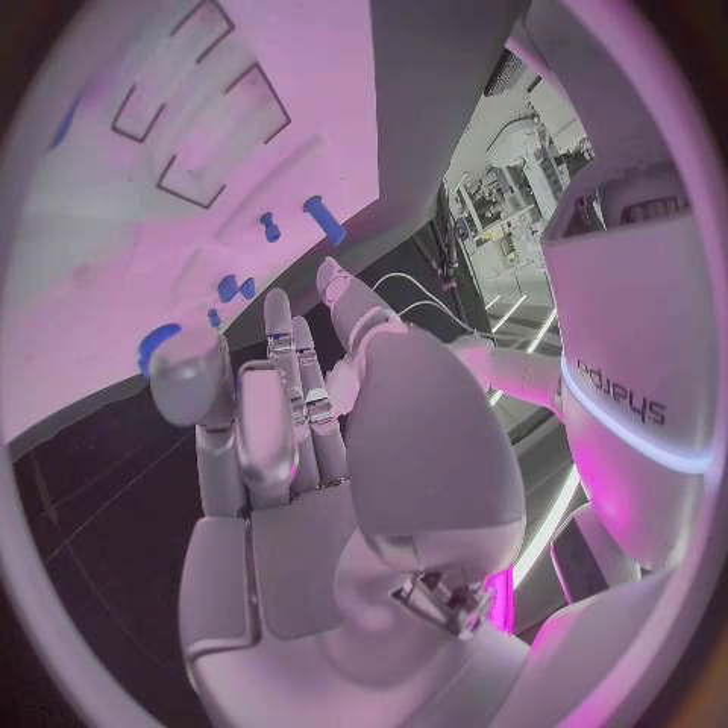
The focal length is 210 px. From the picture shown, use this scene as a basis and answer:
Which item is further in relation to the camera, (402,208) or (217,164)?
(402,208)

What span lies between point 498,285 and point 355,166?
4464 millimetres

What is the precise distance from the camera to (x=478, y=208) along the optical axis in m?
2.48

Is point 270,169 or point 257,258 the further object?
point 257,258

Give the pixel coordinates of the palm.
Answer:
[290,440]

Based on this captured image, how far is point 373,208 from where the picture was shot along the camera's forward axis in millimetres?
290

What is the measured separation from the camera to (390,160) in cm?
18.9

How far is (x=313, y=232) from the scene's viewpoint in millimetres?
246

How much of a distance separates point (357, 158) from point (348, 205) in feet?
0.25

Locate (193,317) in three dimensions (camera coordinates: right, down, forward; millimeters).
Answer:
(-207, -46, 209)

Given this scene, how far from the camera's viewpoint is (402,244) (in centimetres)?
65.3

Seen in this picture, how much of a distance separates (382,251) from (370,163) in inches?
17.20

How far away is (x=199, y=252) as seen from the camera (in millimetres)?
136

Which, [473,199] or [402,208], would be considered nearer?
[402,208]

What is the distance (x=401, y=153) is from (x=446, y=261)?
0.53 meters

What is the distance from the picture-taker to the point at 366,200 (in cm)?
25.1

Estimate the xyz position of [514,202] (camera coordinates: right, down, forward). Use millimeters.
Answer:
(2348, -1912, 2124)

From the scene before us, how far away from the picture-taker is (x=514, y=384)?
369 millimetres
